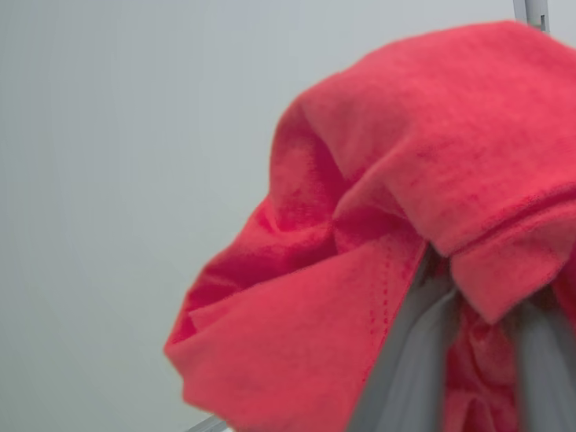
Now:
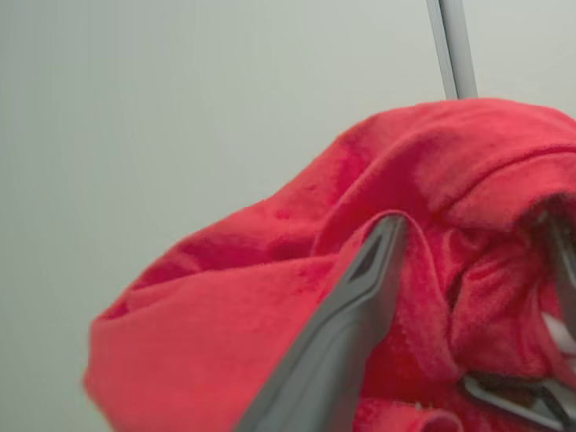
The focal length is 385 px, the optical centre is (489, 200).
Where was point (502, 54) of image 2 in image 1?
out of view
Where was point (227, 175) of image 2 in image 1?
[290, 86]
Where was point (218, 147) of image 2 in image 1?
[280, 55]
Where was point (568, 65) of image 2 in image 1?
out of view
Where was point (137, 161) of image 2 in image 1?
[200, 67]
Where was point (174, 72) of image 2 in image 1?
out of view
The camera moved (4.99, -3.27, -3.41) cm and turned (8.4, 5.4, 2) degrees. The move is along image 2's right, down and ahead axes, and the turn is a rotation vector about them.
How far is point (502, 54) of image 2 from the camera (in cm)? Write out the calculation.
In image 1: out of view, so can't triangulate
Estimated depth ≈ 80.2 cm
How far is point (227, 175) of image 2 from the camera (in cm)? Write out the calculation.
In image 1: (290, 86)
Lens distortion: small
Corrected for the turn = (290, 86) rotated by (-8.4, -5.4, -2) degrees = (246, 148)
Parallax in y = 148 - 175 = -27 px
Pixels from centre = 148 - 200 = -52 px
Depth = (focal length * move down - pixels from centre * move ahead) / parallax = (385 * (-3.27) - (-52) * (-3.41)) / (-27) = (-1258.95 - 177.32) / (-27) = -1436.27 / (-27) = 53.2 cm
